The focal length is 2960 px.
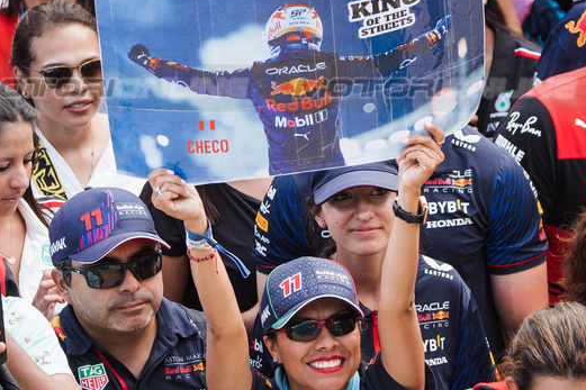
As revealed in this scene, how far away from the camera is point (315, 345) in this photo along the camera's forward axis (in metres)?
8.16

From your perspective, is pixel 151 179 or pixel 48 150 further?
pixel 48 150

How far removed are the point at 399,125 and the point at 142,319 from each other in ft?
3.18

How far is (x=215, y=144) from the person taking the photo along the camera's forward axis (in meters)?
7.96

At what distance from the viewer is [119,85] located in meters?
7.95

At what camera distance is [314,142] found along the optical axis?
801 cm

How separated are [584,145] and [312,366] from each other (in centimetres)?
237

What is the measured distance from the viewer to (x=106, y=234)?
835 centimetres

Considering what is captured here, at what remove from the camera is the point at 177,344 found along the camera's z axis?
8.64 meters

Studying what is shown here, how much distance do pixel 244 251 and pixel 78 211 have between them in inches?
68.7

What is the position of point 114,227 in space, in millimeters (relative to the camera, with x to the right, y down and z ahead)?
(-504, 92, 8357)

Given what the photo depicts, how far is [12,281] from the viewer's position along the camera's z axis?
8.42m

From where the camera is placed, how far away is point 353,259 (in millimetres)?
8991

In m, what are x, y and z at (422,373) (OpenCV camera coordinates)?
(0.36, 0.50, 8.25)

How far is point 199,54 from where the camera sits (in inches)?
313

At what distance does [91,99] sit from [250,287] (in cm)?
100

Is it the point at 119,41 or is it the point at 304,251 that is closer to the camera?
the point at 119,41

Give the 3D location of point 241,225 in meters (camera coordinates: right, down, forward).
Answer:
(-0.18, 0.10, 10.17)

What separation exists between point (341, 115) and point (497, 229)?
1.66 meters

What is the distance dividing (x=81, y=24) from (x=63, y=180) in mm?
555

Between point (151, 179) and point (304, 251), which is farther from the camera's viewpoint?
point (304, 251)
